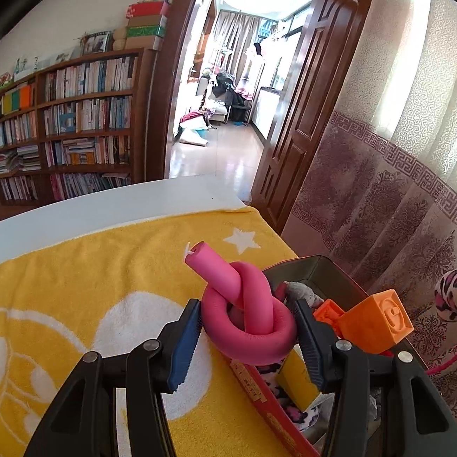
the knotted pink foam tube at column 266, row 340 - width (mm): 41
direct distance the knotted pink foam tube at column 266, row 340–the bookshelf at column 100, row 105 (mm): 1485
depth at the knotted pink foam tube at column 266, row 340 (mm): 94
the bookshelf at column 100, row 105 camera depth (mm): 863
